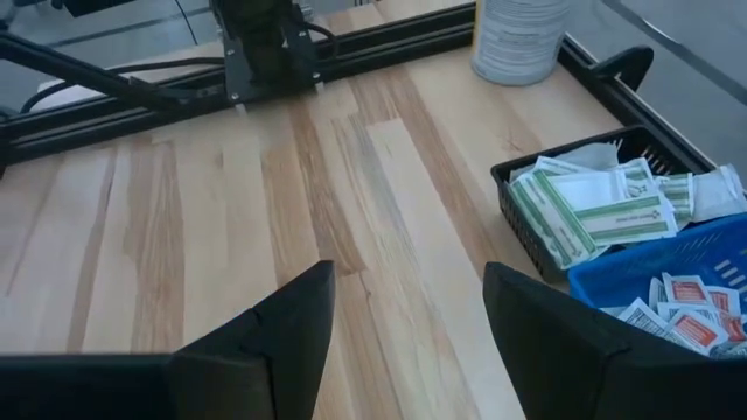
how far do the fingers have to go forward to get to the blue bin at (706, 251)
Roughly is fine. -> 0.17 metres along the approach axis.
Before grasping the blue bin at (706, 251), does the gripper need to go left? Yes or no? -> no
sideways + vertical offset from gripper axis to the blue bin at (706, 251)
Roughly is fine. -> It's 0.25 metres right and 0.08 metres down.
